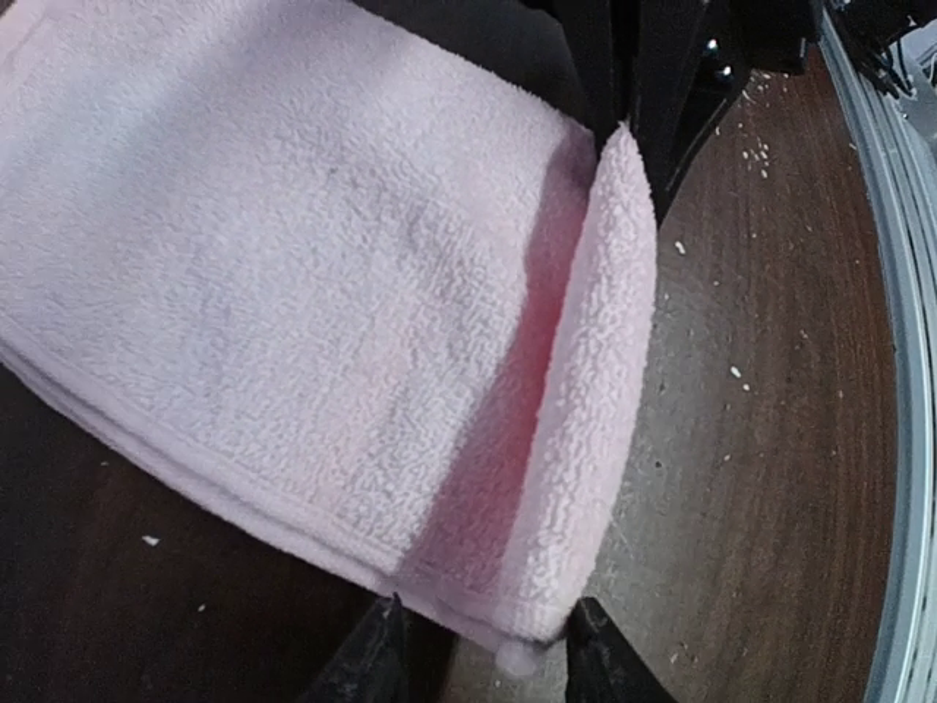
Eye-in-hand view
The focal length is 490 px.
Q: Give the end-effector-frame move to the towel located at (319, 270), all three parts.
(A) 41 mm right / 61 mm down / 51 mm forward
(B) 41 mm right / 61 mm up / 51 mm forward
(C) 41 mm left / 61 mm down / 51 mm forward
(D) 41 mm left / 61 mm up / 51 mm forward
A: D
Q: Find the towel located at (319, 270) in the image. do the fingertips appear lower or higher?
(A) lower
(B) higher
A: A
